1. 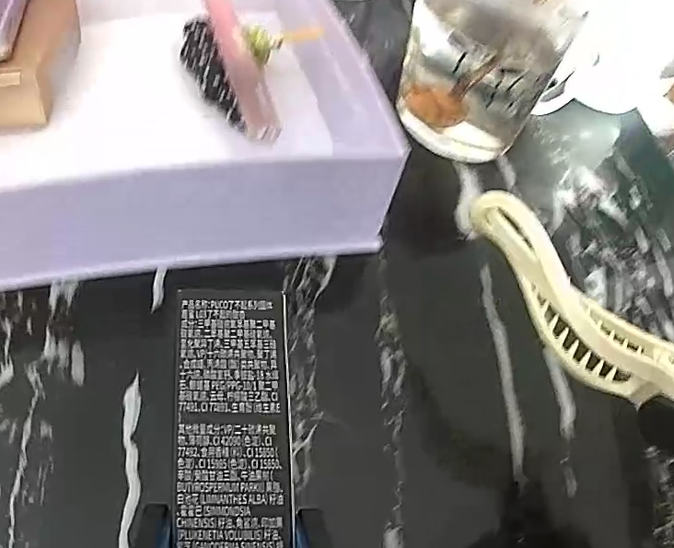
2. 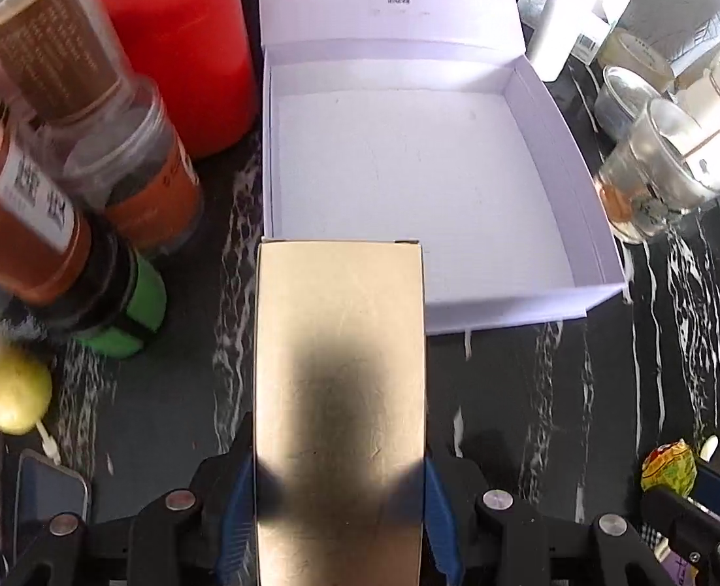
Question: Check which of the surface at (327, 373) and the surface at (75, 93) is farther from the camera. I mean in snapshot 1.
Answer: The surface at (75, 93)

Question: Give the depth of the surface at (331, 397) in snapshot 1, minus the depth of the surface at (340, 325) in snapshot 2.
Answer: 112 millimeters

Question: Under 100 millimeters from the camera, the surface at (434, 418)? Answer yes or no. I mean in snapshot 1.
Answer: No

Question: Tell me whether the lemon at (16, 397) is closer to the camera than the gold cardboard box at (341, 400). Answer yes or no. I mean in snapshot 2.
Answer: No

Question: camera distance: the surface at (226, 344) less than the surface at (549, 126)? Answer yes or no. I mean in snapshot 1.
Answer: Yes

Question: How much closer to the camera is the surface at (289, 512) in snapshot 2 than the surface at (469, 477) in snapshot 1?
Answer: 116 millimeters

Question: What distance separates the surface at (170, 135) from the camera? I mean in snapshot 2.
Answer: 205 millimeters

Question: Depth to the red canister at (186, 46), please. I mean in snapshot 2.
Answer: 193 millimeters

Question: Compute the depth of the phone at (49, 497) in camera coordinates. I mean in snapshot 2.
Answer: 193 millimeters

